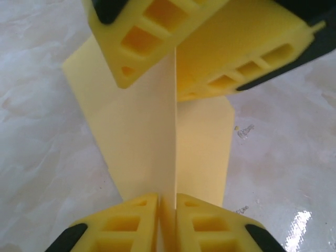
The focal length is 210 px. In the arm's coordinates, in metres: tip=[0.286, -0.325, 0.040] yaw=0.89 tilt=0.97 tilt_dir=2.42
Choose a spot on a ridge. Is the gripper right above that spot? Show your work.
Ridge: at (136, 131)
Spot straight below the gripper: (166, 202)
Error right in the picture ≈ -0.017 m
Error up in the picture ≈ 0.043 m
Picture right, in the arm's axes = (cos(yaw), sin(yaw)) = (cos(0.89), sin(0.89)) = (0.629, 0.777)
Picture up, in the arm's axes = (-sin(yaw), cos(yaw)) = (-0.777, 0.629)
Move = error right · picture right + error up · picture up = -0.017 · (0.629, 0.777) + 0.043 · (-0.777, 0.629) = (-0.044, 0.014) m
Goal = tip + move = (0.286, -0.325) + (-0.044, 0.014) = (0.242, -0.311) m
Length of the move = √((-0.044)² + 0.014²) = 0.046 m
Lined up (within 0.02 m)? 0.046 ≥ 0.02, so no
